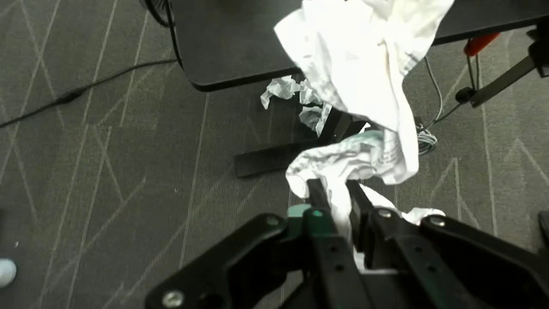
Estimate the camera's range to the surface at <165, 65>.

44.7 inches

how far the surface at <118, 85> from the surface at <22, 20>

18.7 inches

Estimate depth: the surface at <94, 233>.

38.7 inches

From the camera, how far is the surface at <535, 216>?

39.4 inches

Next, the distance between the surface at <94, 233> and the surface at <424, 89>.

47.5 inches

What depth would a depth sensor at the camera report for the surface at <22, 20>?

46.4 inches

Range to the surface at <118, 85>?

43.8 inches

